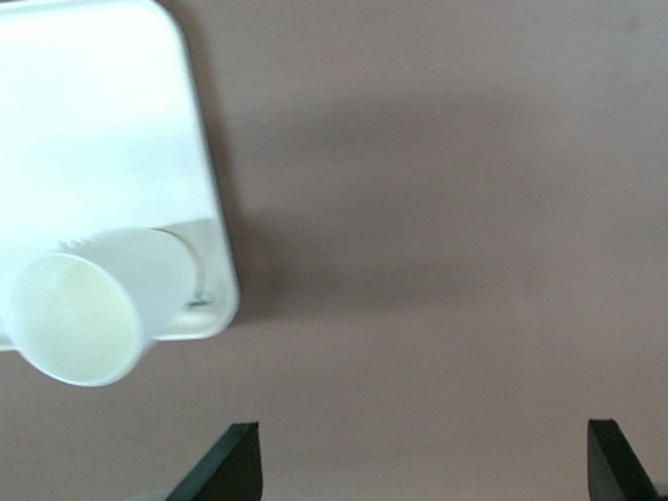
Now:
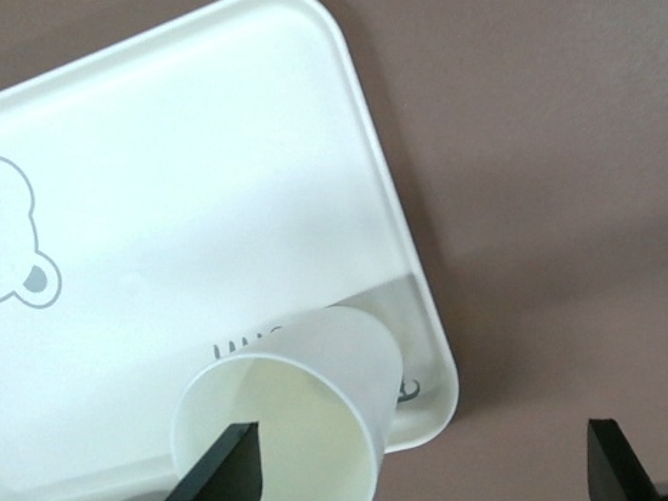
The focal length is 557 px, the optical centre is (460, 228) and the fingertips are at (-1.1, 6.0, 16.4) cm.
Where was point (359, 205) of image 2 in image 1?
[180, 159]
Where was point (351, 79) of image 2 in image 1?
[182, 65]
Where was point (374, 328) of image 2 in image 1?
[179, 252]
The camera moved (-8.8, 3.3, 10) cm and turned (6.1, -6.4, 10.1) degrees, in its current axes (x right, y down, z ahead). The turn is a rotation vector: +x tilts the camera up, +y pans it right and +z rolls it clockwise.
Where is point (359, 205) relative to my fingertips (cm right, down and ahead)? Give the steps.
Match in image 1: (180, 159)
Lens distortion: small
Without the rotation = (180, 159) rotated by (-6.1, 6.4, -10.1) degrees = (252, 262)
Shift in x = 252 − 359 = -107 px
Pixels from centre = 252 − 460 = -208 px
Depth = (focal length × move right − pixels from centre × move ahead) ÷ shift = (557 × (-8.8) − (-208) × 10) ÷ (-107) = (-4901.6 − (-2080)) ÷ (-107) = -2821.6 ÷ (-107) = 26.4 cm
Right of the camera = (x − centre x) × depth ÷ focal length = (359 − 460) × 26.4 ÷ 557 = -4.8 cm
Down from the camera = (y − centre y) × depth ÷ focal length = (205 − 228) × 26.4 ÷ 557 = -1.1 cm
Offset = (right, down, depth) − fingertips = (-4.8, -1.1, 26.4) − (-1.1, 6.0, 16.4) = (-3.7, -7.1, 10.0) cm
Between the fingers? no
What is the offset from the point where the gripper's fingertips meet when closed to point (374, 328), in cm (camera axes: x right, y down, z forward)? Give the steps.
Match in image 1: (179, 252)
Lens distortion: small
Without the rotation = (179, 252) rotated by (-6.1, 6.4, -10.1) degrees = (263, 351)
Shift in x = 263 − 374 = -111 px
Pixels from centre = 263 − 460 = -197 px
Depth = (focal length × move right − pixels from centre × move ahead) ÷ shift = (557 × (-8.8) − (-197) × 10) ÷ (-111) = (-4901.6 − (-1970)) ÷ (-111) = -2931.6 ÷ (-111) = 26.4 cm
Right of the camera = (x − centre x) × depth ÷ focal length = (374 − 460) × 26.4 ÷ 557 = -4.1 cm
Down from the camera = (y − centre y) × depth ÷ focal length = (328 − 228) × 26.4 ÷ 557 = 4.7 cm
Offset = (right, down, depth) − fingertips = (-4.1, 4.7, 26.4) − (-1.1, 6.0, 16.4) = (-3.0, -1.3, 10.0) cm
Between the fingers? no
